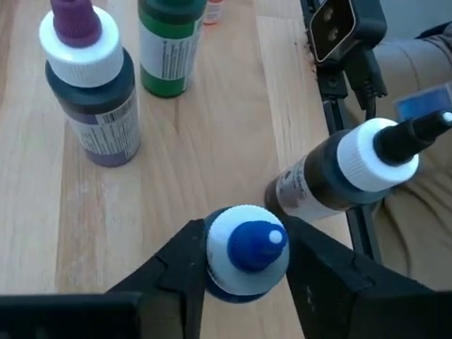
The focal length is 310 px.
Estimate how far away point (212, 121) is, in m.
0.218
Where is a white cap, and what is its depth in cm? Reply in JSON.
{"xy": [86, 66], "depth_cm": 10.6}
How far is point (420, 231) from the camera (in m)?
0.529
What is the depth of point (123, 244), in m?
0.182
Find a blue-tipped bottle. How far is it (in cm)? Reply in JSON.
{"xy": [247, 236], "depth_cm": 8.4}
